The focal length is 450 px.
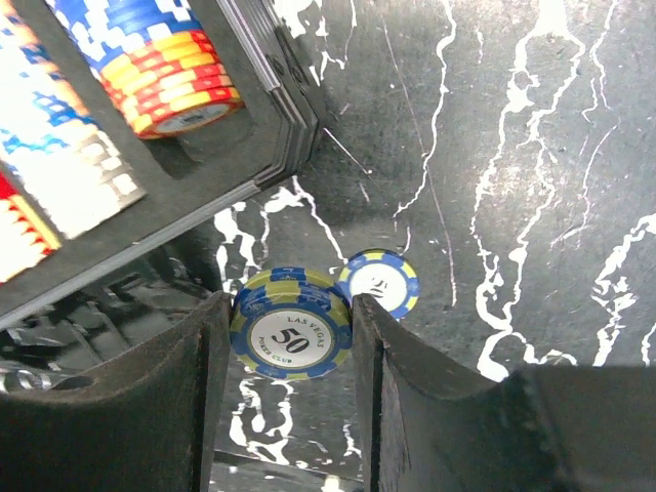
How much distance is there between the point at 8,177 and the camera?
17.1cm

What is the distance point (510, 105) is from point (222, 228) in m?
0.144

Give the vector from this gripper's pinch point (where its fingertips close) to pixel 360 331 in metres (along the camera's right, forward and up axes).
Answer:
(0.021, -0.025, -0.005)

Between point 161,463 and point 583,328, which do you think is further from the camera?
point 583,328

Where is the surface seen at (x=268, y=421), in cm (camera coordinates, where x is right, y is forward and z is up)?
(-3.9, 28.3, -11.3)

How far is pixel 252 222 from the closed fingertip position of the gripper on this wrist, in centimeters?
8.4

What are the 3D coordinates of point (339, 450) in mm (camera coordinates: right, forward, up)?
(7, 282, -131)

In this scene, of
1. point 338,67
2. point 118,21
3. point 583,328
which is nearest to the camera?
point 118,21

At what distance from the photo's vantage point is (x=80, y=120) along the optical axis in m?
0.152

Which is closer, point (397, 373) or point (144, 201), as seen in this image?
point (397, 373)

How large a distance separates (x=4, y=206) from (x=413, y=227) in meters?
0.172

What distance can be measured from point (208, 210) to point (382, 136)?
82 mm

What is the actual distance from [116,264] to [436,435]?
0.539 ft

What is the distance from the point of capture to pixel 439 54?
0.176m

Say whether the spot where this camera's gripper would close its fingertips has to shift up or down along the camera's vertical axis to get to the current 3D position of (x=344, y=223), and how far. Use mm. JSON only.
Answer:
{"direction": "up", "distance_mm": 30}

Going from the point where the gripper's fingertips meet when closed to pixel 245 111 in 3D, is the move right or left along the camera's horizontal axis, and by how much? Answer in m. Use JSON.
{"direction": "left", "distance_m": 0.019}

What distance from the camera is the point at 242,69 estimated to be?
142mm

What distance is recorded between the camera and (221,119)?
170 mm

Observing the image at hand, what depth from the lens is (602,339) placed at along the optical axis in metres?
0.217

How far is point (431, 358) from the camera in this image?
91 millimetres

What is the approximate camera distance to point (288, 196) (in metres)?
0.213

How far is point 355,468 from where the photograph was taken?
0.941 ft

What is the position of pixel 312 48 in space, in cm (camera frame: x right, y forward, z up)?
(-0.7, 18.3, 8.1)

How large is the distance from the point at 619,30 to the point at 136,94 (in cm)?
16.9

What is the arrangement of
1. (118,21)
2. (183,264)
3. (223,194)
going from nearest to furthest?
(118,21) < (223,194) < (183,264)

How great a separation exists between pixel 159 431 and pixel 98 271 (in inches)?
5.11

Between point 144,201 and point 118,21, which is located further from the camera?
point 144,201
